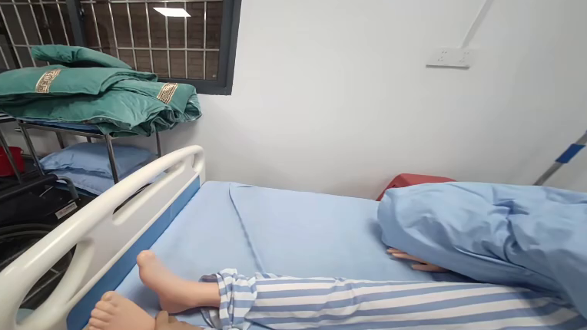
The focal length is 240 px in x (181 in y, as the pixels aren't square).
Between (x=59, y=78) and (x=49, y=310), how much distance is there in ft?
3.553

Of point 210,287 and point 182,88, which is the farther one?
point 182,88

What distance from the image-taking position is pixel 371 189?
5.152 ft

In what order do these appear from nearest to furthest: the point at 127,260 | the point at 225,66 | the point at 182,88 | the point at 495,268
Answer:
the point at 127,260 → the point at 495,268 → the point at 182,88 → the point at 225,66

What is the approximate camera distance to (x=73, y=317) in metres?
0.301

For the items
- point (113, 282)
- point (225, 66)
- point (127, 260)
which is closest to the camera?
point (113, 282)

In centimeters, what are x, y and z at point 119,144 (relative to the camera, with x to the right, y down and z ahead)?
(-123.0, -20.1, 147.0)

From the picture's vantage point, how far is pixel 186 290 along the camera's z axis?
15.90 inches

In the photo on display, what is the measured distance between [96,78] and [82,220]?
2.663ft

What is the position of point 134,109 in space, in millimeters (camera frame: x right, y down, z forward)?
(-622, -299, 833)

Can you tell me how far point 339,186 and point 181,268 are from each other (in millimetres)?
1157

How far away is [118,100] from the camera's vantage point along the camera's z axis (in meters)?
0.799

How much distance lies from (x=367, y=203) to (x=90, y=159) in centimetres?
145.4

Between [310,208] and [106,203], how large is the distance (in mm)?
721

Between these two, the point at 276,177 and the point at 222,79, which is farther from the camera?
the point at 276,177

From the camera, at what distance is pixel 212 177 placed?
1.555 metres

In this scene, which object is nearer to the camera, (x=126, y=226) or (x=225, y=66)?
(x=126, y=226)

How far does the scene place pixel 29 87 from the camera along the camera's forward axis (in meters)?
0.756

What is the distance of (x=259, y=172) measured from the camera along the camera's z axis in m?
1.506

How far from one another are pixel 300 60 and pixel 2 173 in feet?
6.448

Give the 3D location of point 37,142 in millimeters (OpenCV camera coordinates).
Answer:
(-2039, -263, 1466)

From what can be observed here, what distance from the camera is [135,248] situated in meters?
0.473

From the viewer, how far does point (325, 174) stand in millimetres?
1497
